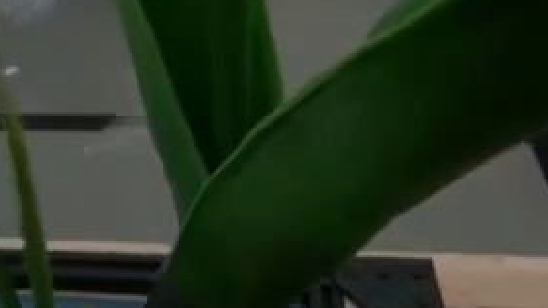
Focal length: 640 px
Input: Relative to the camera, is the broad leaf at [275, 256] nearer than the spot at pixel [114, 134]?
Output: Yep.
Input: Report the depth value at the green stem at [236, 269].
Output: Around 0.09 m.
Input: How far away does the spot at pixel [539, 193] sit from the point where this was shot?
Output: Around 1.67 m.
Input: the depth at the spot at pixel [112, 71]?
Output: Around 1.83 m.
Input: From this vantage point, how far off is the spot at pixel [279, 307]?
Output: Around 0.09 m.
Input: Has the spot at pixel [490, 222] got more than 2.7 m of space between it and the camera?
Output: Nope.
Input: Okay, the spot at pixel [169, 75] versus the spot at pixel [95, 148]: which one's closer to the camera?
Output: The spot at pixel [169, 75].
